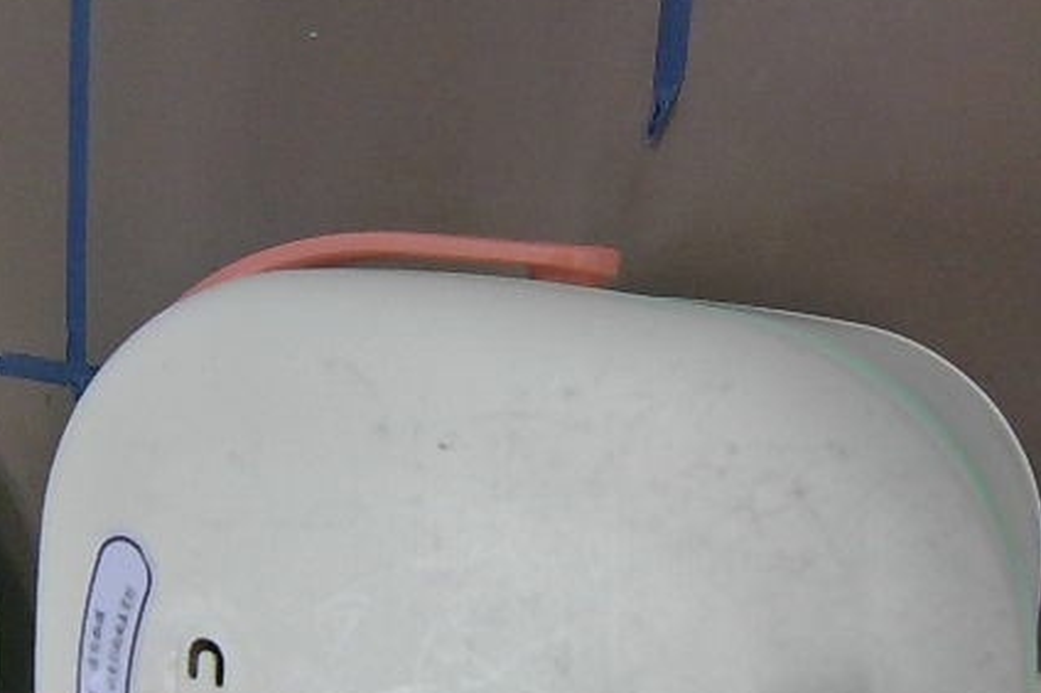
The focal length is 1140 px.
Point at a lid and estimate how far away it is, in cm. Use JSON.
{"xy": [467, 605], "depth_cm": 17.9}
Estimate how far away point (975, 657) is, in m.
0.163
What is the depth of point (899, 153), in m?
0.325
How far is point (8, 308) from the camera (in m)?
0.471
